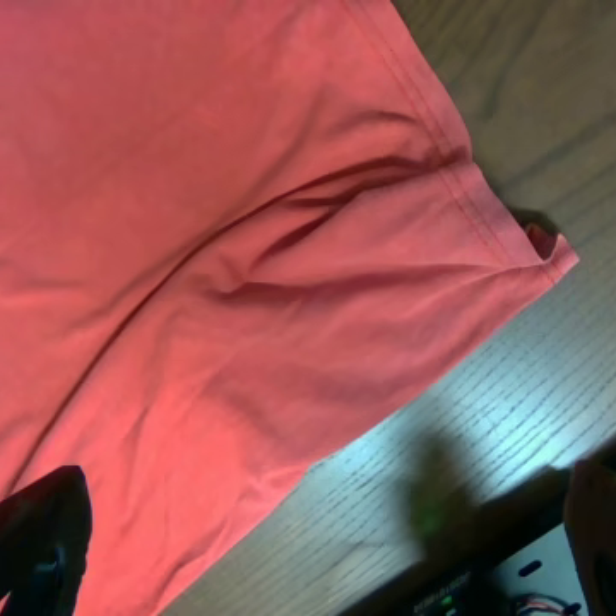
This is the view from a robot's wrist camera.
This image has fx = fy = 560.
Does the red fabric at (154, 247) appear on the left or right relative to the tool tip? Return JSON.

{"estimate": "left"}

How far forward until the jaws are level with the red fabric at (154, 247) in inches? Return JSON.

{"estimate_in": 9.3}

